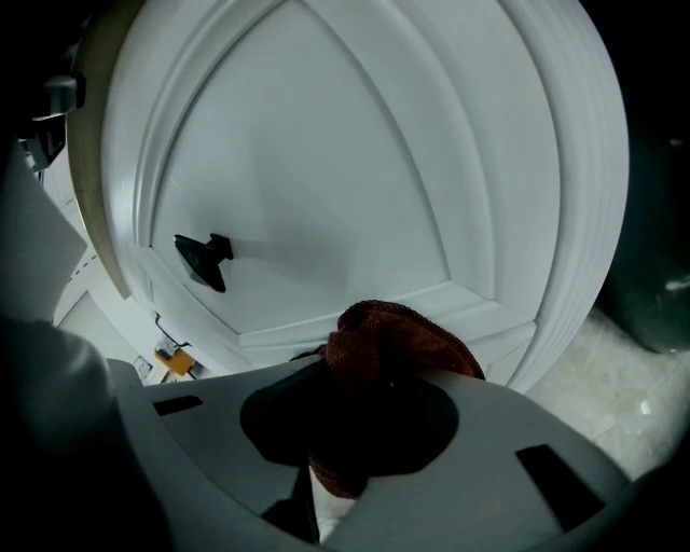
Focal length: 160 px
How far does the camera sit from the bunched brown cloth at x=392, y=339? (Unit: cm)
Answer:
9.6 centimeters.
The white cabinet door at x=323, y=182 is how far from the camera? (Unit: cm)
Answer:
5.0 centimeters.
What depth does the camera see the dark handle at x=202, y=259 at? (Unit: cm)
Answer:
6.2 centimeters.
Which is nearer to us in this shot, the surface at x=425, y=216 or the surface at x=292, y=268?
Answer:
The surface at x=425, y=216.
What's the distance to the surface at x=240, y=311 from the camera position? (Unit: cm)
Answer:
11.2 centimeters.
How far back from the lens is the surface at x=459, y=193? (Unit: cm)
Answer:
4.1 centimeters.
Need depth of the surface at x=438, y=297 from the camera. (Unit: cm)
Answer:
6.9 centimeters.
